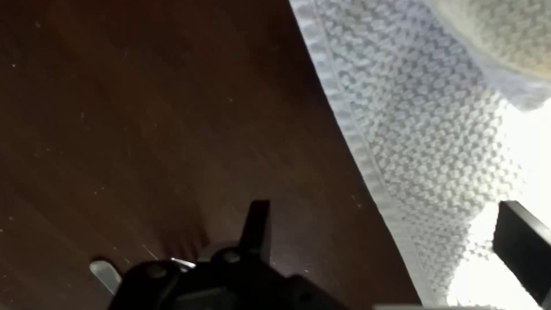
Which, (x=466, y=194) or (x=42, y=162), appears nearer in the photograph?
(x=466, y=194)

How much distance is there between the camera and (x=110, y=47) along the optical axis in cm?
16.5

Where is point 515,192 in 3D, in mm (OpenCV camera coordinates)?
(104, 16, 173)

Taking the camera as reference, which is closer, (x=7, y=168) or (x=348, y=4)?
(x=348, y=4)

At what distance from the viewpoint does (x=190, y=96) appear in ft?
0.56

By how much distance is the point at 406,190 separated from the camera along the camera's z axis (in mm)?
182

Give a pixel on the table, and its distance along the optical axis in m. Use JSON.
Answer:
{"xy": [138, 102], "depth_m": 0.177}

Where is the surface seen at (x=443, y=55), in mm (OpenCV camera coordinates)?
(60, -36, 146)

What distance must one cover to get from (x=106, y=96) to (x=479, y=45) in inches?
5.72

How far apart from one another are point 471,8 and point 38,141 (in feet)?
0.60

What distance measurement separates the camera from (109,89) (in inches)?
6.89

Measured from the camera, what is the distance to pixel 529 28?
13.7 cm

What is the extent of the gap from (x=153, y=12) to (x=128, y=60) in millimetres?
23

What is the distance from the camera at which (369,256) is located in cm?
20.8

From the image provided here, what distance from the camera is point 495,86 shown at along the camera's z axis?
15.0 centimetres

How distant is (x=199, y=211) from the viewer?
8.05 inches

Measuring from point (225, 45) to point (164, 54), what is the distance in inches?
0.95
